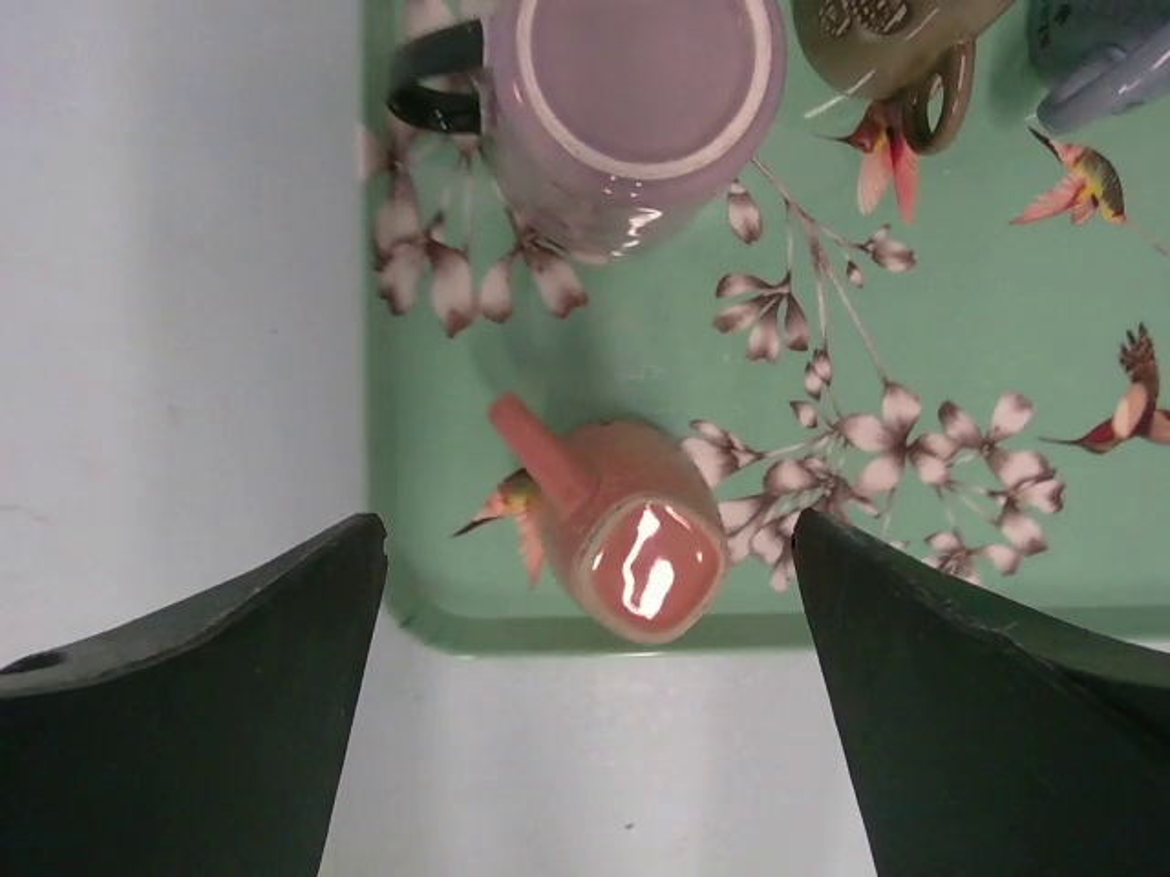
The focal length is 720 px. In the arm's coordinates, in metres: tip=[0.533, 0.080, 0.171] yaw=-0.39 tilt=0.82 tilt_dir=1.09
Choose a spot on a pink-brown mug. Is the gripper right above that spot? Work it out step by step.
Pink-brown mug: pixel (627, 512)
Spot straight below the gripper: (570, 482)
Gap right in the picture ≈ 0.016 m
Gap up in the picture ≈ -0.007 m
Picture right, in the arm's axes = (cos(yaw), sin(yaw)) = (cos(-0.39), sin(-0.39)) = (0.925, -0.380)
Picture up, in the arm's axes = (-sin(yaw), cos(yaw)) = (0.380, 0.925)
Move = gap right × picture right + gap up × picture up = 0.016 × (0.925, -0.380) + (-0.007) × (0.380, 0.925) = (0.012, -0.013) m
New position = tip + move = (0.533, 0.080) + (0.012, -0.013) = (0.545, 0.067) m
Length of the move = √(0.012² + (-0.013)²) = 0.018 m
Lined up (within 0.02 m)? 0.018 < 0.02, so yes
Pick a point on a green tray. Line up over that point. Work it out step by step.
Green tray: pixel (1010, 318)
Spot straight below the gripper: (570, 482)
Gap right in the picture ≈ 0.194 m
Gap up in the picture ≈ 0.058 m
Picture right, in the arm's axes = (cos(yaw), sin(yaw)) = (cos(-0.39), sin(-0.39)) = (0.925, -0.380)
Picture up, in the arm's axes = (-sin(yaw), cos(yaw)) = (0.380, 0.925)
Move = gap right × picture right + gap up × picture up = 0.194 × (0.925, -0.380) + 0.058 × (0.380, 0.925) = (0.201, -0.020) m
New position = tip + move = (0.533, 0.080) + (0.201, -0.020) = (0.734, 0.060) m
Length of the move = √(0.201² + (-0.020)²) = 0.202 m
Lined up before the move (within 0.02 m)? 0.202 ≥ 0.02, so no
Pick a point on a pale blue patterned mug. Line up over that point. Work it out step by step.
Pale blue patterned mug: pixel (1099, 50)
Spot straight below the gripper: (570, 482)
Gap right in the picture ≈ 0.201 m
Gap up in the picture ≈ 0.153 m
Picture right, in the arm's axes = (cos(yaw), sin(yaw)) = (cos(-0.39), sin(-0.39)) = (0.925, -0.380)
Picture up, in the arm's axes = (-sin(yaw), cos(yaw)) = (0.380, 0.925)
Move = gap right × picture right + gap up × picture up = 0.201 × (0.925, -0.380) + 0.153 × (0.380, 0.925) = (0.244, 0.065) m
New position = tip + move = (0.533, 0.080) + (0.244, 0.065) = (0.777, 0.145) m
Length of the move = √(0.244² + 0.065²) = 0.253 m
Lined up before the move (within 0.02 m)? 0.253 ≥ 0.02, so no
